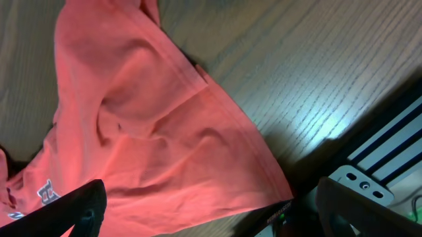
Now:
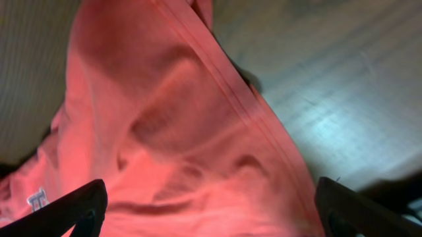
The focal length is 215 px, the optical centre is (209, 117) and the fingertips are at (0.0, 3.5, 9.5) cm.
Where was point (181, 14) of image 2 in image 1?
[133, 16]
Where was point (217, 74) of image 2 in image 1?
[168, 58]
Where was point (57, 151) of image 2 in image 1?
[56, 137]
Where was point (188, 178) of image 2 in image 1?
[163, 153]
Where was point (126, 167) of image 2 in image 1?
[109, 144]
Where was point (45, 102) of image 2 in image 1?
[48, 103]
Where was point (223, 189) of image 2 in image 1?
[195, 163]
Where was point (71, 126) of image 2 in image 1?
[63, 111]
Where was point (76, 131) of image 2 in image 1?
[67, 115]
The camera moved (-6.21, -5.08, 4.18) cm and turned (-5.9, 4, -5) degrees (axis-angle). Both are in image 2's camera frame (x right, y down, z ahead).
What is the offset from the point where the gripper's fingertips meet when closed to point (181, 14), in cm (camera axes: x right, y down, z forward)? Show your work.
Match in image 1: (133, 16)
Lens distortion: small
With the camera's turn undone = (133, 16) rotated by (5.9, -4, 5) degrees = (122, -23)
Disparity in x = 122 − 181 = -59 px
Pixels from centre = 122 − 209 = -87 px
Depth = (focal length × move right − pixels from centre × move ahead) / disparity = (215 × (-6.21) − (-87) × 4.18) / (-59) = (-1335.15 − (-363.66)) / (-59) = -971.49 / (-59) = 16.5 cm
Right of the camera = (x − centre x) × depth / focal length = (181 − 209) × 16.5 / 215 = -2.1 cm
Down from the camera = (y − centre y) × depth / focal length = (14 − 117) × 16.5 / 215 = -7.9 cm
From the fingertips = (right, down, depth) − fingertips = (-2.1, -7.9, 16.5) − (0.0, 3.5, 9.5) = (-2.1, -11.4, 7.0) cm
Would closing now pinch that exact spot? no
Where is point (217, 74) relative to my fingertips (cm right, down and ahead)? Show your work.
Match in image 1: (168, 58)
Lens distortion: small
With the camera's turn undone = (168, 58) rotated by (5.9, -4, 5) degrees = (157, 28)
Disparity in x = 157 − 217 = -60 px
Pixels from centre = 157 − 209 = -52 px
Depth = (focal length × move right − pixels from centre × move ahead) / disparity = (215 × (-6.21) − (-52) × 4.18) / (-60) = (-1335.15 − (-217.36)) / (-60) = -1117.79 / (-60) = 18.6 cm
Right of the camera = (x − centre x) × depth / focal length = (217 − 209) × 18.6 / 215 = 0.7 cm
Down from the camera = (y − centre y) × depth / focal length = (74 − 117) × 18.6 / 215 = -3.7 cm
From the fingertips = (right, down, depth) − fingertips = (0.7, -3.7, 18.6) − (0.0, 3.5, 9.5) = (0.7, -7.2, 9.1) cm
Would closing now pinch that exact spot? no
